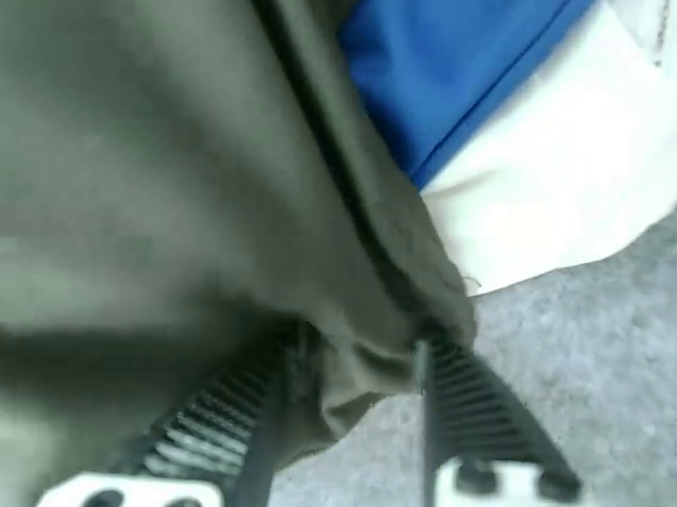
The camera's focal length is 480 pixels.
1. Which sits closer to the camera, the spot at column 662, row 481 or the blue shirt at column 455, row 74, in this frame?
It's the blue shirt at column 455, row 74.
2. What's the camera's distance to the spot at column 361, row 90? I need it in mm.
That's 107 mm.
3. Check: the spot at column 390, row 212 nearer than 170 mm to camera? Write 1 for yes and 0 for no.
1
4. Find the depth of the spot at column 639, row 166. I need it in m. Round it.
Its depth is about 0.11 m.
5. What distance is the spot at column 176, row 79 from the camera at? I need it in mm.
90 mm.
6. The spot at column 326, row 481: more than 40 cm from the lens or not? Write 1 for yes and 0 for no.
0
